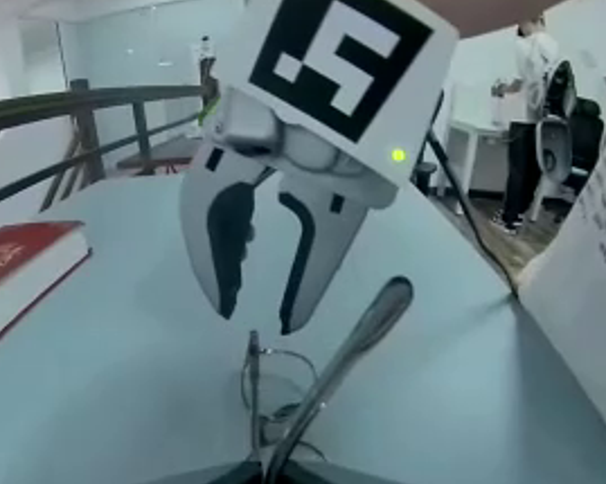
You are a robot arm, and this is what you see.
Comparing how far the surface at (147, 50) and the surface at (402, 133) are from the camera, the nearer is the surface at (402, 133).
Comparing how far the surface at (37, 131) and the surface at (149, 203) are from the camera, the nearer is the surface at (149, 203).
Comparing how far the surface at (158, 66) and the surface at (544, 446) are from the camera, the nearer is the surface at (544, 446).
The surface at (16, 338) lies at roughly 0.264 m from the camera.
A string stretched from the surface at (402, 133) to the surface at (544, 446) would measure 0.219 m.
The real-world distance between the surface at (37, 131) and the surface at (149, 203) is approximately 3.173 m.
